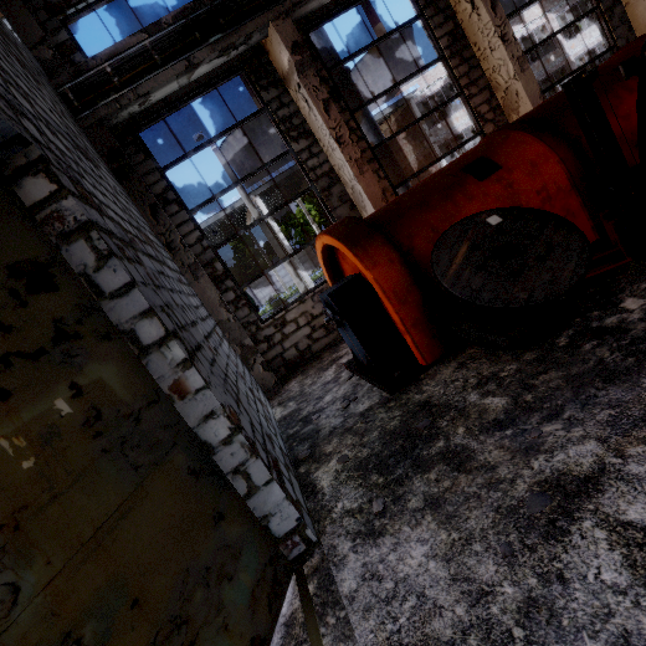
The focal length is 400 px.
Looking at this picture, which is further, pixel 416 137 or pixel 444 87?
pixel 444 87

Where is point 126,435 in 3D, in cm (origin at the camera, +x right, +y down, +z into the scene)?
(-133, 76, 259)

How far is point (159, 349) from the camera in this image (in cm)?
302

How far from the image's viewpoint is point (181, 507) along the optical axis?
269cm

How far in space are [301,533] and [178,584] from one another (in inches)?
47.4

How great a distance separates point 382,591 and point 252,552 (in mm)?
1017

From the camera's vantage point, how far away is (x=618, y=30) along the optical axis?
1116 centimetres

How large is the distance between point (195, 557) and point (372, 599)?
1.25 metres

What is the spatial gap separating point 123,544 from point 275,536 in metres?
1.41

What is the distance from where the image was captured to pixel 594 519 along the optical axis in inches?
92.5

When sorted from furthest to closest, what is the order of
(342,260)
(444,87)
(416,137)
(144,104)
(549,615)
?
(444,87), (416,137), (144,104), (342,260), (549,615)

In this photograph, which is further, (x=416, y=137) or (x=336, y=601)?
(x=416, y=137)

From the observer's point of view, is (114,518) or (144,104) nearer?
(114,518)

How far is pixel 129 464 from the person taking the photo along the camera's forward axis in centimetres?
251

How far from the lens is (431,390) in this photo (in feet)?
16.2

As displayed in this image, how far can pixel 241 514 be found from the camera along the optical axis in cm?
313

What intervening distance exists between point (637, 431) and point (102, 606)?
345 cm

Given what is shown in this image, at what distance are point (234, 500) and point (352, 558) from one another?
1.06 m

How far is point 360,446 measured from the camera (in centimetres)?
466

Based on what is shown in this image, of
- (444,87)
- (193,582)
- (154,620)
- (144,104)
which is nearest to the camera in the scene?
(154,620)

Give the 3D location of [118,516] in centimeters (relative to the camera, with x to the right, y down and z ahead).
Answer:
(-124, 117, 229)

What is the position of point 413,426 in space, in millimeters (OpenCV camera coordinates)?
(1001, 1176, 4496)

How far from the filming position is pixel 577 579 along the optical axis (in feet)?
6.92
